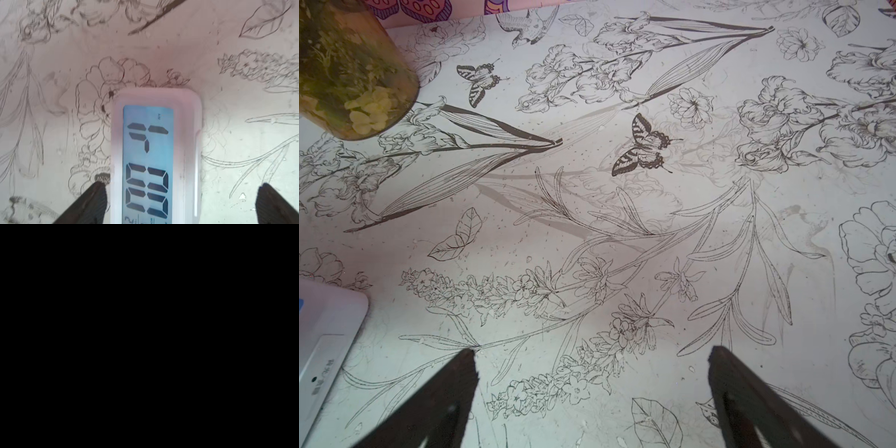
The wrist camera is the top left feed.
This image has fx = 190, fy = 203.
From the lens, the alarm located at [154, 172] is about 16.6 cm away.
From the lens, the point at [278, 19] is about 14.9 cm away.
From the lens, the point at [255, 112] is about 16.8 cm away.
